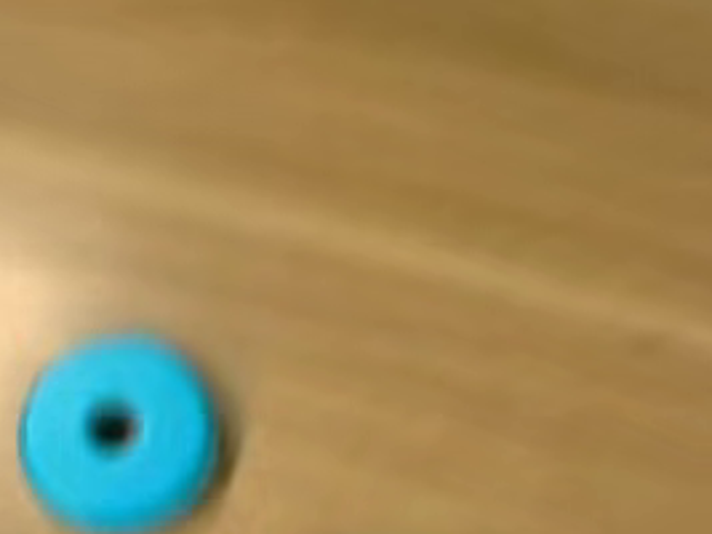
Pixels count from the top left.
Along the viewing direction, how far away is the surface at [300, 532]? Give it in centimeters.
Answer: Estimated at 32.1 centimeters.
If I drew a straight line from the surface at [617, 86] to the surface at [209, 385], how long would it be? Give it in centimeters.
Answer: I get 19.2 centimeters.
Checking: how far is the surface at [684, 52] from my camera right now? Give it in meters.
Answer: 0.409 meters or so.
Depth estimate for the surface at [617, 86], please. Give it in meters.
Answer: Maybe 0.400 meters.
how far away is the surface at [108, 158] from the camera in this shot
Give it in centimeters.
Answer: I'd say 37.3 centimeters.
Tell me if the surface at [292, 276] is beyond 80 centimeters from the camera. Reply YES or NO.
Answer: NO
